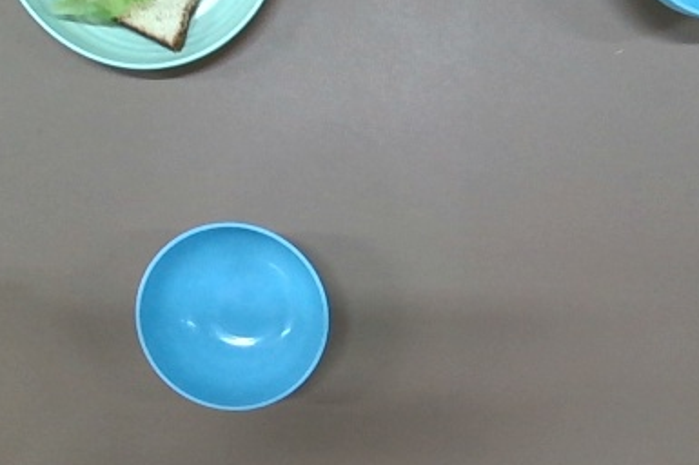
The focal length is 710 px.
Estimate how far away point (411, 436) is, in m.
0.56
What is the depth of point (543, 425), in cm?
56.3
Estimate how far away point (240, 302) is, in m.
0.54
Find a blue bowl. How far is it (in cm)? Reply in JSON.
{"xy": [231, 302], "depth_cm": 53.6}
